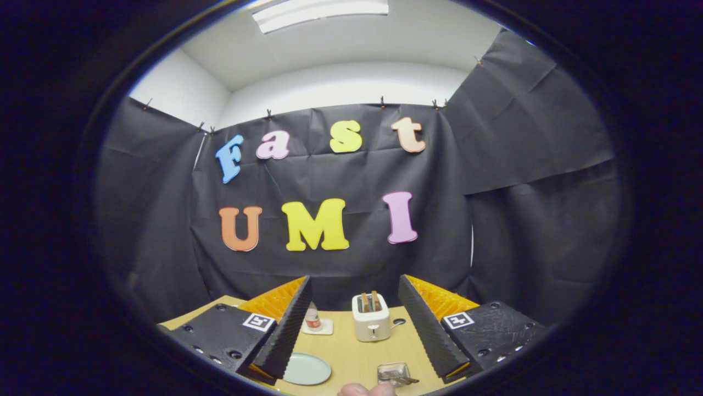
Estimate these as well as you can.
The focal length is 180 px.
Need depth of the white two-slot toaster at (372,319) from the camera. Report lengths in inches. 17.2 inches.
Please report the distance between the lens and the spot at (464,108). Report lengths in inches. 30.2 inches.
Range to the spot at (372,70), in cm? 128.0 centimeters.
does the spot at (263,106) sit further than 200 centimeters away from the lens Nope.
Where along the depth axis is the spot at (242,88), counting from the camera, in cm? 134.7 centimeters.
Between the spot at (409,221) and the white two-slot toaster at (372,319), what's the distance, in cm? 58.8 centimeters.
